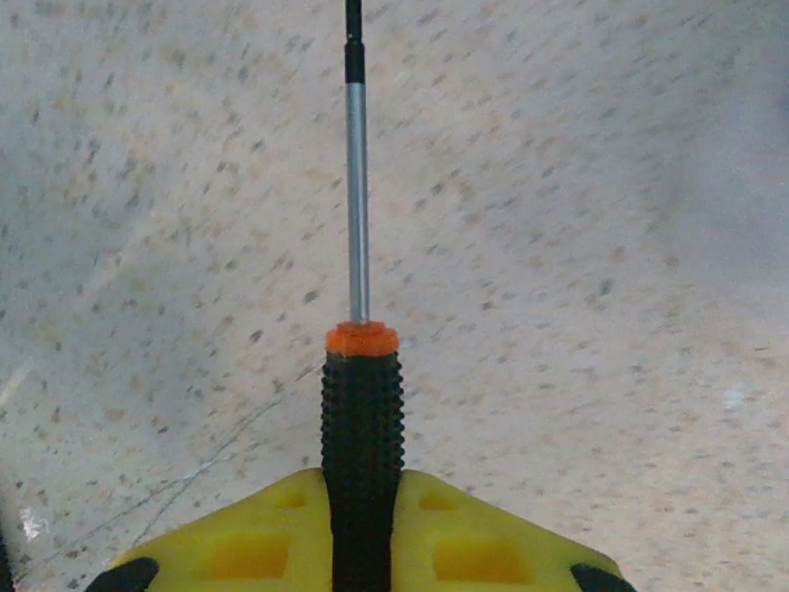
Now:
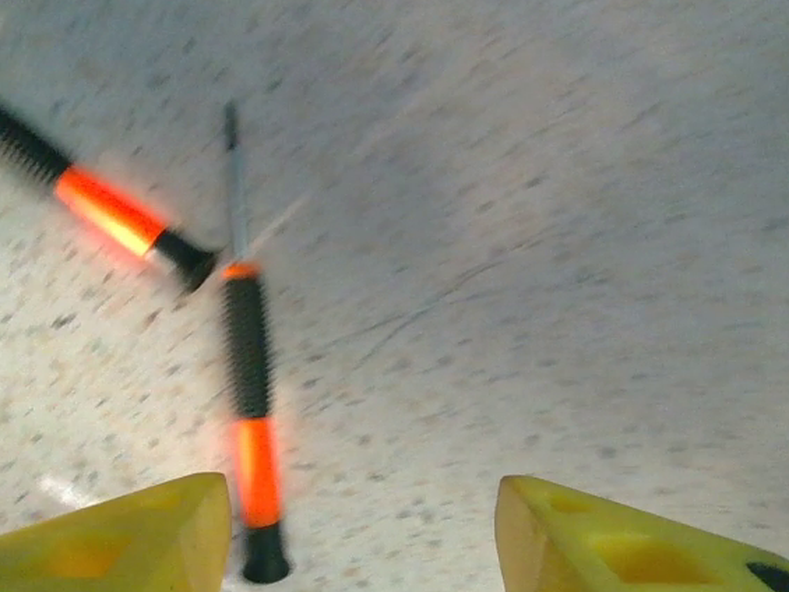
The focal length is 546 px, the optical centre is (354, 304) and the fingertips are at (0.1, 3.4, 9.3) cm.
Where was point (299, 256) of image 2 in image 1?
[30, 441]
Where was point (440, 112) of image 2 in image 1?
[180, 233]
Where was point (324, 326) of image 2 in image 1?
[78, 514]
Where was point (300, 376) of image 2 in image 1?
[58, 578]
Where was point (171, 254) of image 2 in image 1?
out of view
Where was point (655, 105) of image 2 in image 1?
[447, 177]
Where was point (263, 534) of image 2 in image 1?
out of view
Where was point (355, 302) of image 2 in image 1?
[112, 479]
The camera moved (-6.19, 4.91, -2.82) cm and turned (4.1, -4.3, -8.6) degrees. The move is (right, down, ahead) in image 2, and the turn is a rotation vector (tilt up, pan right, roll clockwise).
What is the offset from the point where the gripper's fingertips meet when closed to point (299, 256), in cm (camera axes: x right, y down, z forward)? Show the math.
Match in image 1: (30, 441)
Lens distortion: small
Corrected for the turn = (30, 441) rotated by (-4.1, 4.3, 8.6) degrees = (59, 430)
Disparity in x = 59 - 299 = -240 px
Pixels from centre = 59 - 354 = -295 px
Depth = (focal length · move right - pixels from centre · move ahead) / disparity = (546 · (-6.19) - (-295) · (-2.82)) / (-240) = (-3379.74 - 831.9) / (-240) = -4211.64 / (-240) = 17.5 cm
Right of the camera = (x - centre x) · depth / focal length = (299 - 354) · 17.5 / 546 = -1.8 cm
Down from the camera = (y - centre y) · depth / focal length = (256 - 304) · 17.5 / 546 = -1.5 cm
Offset = (right, down, depth) - fingertips = (-1.8, -1.5, 17.5) - (0.1, 3.4, 9.3) = (-1.9, -4.9, 8.2) cm
Between the fingers? no
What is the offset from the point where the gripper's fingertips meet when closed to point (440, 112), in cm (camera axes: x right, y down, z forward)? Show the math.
Match in image 1: (180, 233)
Lens distortion: small
Corrected for the turn = (180, 233) rotated by (-4.1, 4.3, 8.6) degrees = (234, 252)
Disparity in x = 234 - 440 = -206 px
Pixels from centre = 234 - 354 = -120 px
Depth = (focal length · move right - pixels from centre · move ahead) / disparity = (546 · (-6.19) - (-120) · (-2.82)) / (-206) = (-3379.74 - 338.4) / (-206) = -3718.14 / (-206) = 18.0 cm
Right of the camera = (x - centre x) · depth / focal length = (440 - 354) · 18.0 / 546 = 2.8 cm
Down from the camera = (y - centre y) · depth / focal length = (112 - 304) · 18.0 / 546 = -6.3 cm
Offset = (right, down, depth) - fingertips = (2.8, -6.3, 18.0) - (0.1, 3.4, 9.3) = (2.7, -9.7, 8.7) cm
Between the fingers? no
